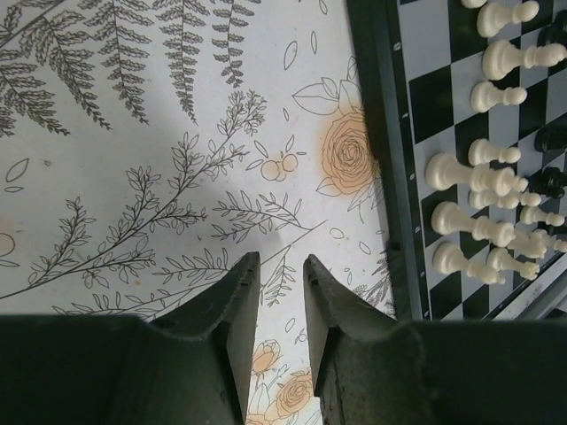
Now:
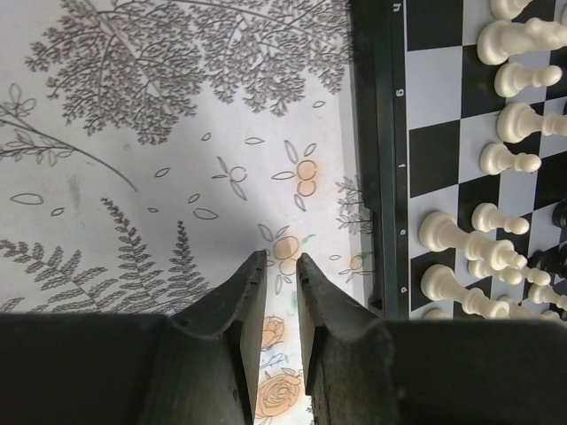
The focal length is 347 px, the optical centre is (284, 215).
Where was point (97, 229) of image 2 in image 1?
out of view
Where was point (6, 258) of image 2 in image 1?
out of view
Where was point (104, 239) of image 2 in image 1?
out of view
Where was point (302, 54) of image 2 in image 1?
out of view
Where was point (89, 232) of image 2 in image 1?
out of view
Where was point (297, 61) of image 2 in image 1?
out of view
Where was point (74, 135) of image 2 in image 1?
out of view
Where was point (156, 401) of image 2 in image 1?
on the gripper
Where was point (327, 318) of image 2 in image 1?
on the gripper
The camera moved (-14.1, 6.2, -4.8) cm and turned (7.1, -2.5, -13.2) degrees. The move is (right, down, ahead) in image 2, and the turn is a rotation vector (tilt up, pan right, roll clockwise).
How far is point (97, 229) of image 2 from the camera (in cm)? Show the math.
In image 1: out of view, so can't triangulate
Estimated depth ~ 12.4 cm
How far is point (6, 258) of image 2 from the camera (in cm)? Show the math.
In image 1: out of view, so can't triangulate
Estimated depth ~ 11.5 cm
